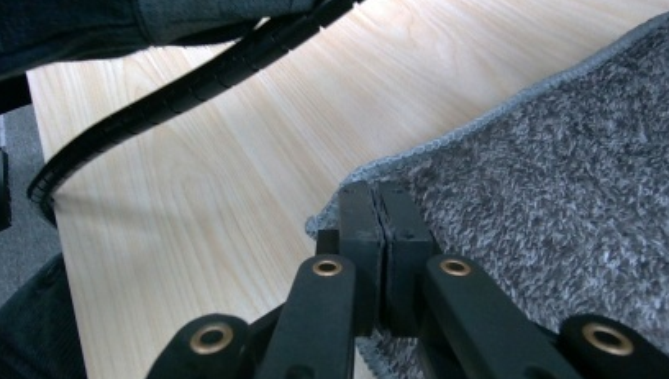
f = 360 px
Between pixel (425, 35) and pixel (641, 74), the object deeper in the scene is pixel (425, 35).
Looking at pixel (663, 309) and pixel (464, 268), what sits nearer the lens is pixel (464, 268).
The depth at pixel (246, 92) is 23cm.
Of pixel (646, 166) and pixel (618, 281), the one sitting further away is pixel (646, 166).
The estimated distance from pixel (246, 92) to pixel (641, 74) is 23cm.
The real-world distance between pixel (663, 309) and pixel (464, 268) is approximately 10cm.
Pixel (425, 35) lies at a distance from pixel (618, 281) of about 18cm.
